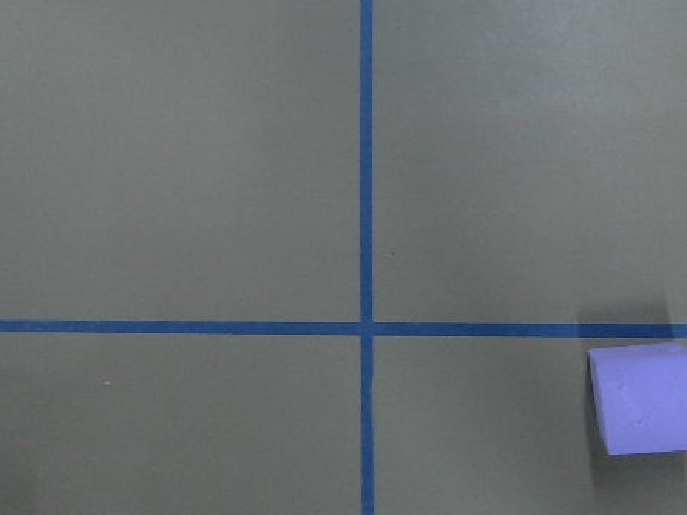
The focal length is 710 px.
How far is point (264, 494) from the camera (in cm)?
56.7
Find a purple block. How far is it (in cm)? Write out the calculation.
Position in the image: (647, 386)
Edge pixels: (644, 346), (653, 452)
Span in pixels = √((653 − 644)² + (452 − 346)²) = 106 px
Actual span ≈ 6.8 cm
Depth = focal length × actual span / span in pixels = 710 × 6.8 / 106 = 45.5 cm
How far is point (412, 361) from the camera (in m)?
0.553
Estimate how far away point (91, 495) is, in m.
0.591
